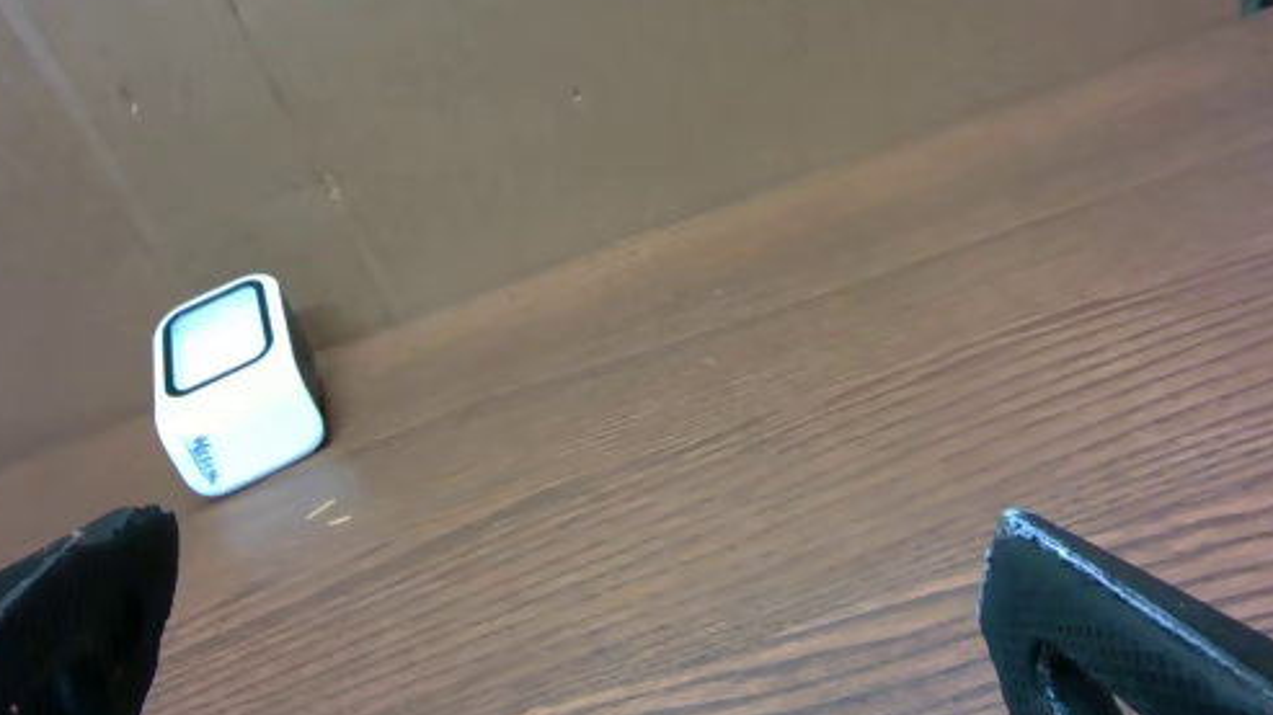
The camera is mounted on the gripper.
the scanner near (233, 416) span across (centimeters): 9.3
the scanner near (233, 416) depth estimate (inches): 20.1
